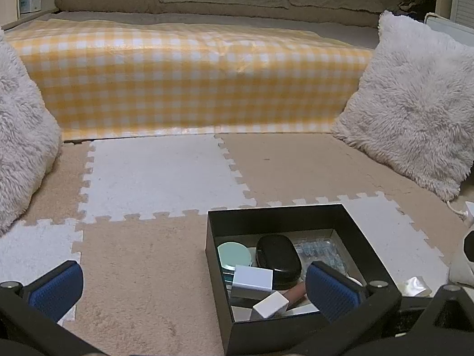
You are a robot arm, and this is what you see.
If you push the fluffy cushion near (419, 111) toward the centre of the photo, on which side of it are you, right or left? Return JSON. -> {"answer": "right"}
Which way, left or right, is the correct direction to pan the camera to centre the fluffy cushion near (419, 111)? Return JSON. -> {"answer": "right"}
